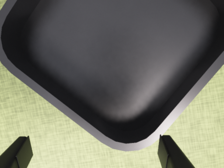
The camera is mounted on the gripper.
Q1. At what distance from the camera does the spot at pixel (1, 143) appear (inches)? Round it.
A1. 8in or so.

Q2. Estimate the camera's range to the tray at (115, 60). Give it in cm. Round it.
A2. Roughly 19cm.

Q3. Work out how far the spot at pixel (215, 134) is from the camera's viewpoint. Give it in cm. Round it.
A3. I'd estimate 19cm.

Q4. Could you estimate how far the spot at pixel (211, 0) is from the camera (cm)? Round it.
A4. Looks like 17cm.

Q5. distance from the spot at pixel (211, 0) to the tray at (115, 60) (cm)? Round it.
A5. It's about 10cm.

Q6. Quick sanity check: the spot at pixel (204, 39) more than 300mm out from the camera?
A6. No.

